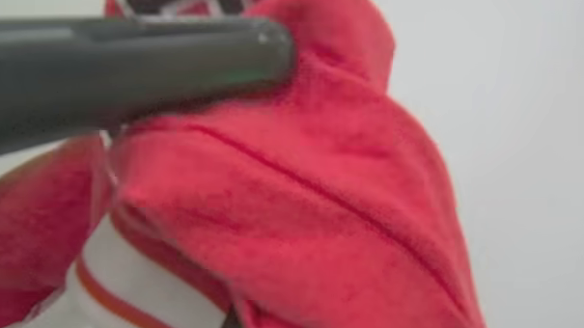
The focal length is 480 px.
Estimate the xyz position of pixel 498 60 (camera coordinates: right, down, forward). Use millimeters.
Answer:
(258, -129, 602)

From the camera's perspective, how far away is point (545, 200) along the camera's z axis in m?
0.58

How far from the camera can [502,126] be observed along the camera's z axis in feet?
2.01

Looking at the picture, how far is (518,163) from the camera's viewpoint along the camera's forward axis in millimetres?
602

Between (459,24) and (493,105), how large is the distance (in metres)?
0.12

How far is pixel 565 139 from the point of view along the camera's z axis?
55.7cm

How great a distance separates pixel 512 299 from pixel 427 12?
1.370 ft

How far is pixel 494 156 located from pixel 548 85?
4.33 inches

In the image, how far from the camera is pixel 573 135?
0.55 m

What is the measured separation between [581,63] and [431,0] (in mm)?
213

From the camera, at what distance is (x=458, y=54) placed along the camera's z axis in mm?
642

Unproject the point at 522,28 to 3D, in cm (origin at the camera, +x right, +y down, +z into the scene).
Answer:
(27.5, -16.1, 57.6)

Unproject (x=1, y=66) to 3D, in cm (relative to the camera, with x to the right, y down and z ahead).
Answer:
(-3.8, -1.3, 6.3)

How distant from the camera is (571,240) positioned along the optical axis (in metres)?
0.57

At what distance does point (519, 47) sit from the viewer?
0.58 m

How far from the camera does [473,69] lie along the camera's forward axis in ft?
2.06

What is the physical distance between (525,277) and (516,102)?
9.22 inches
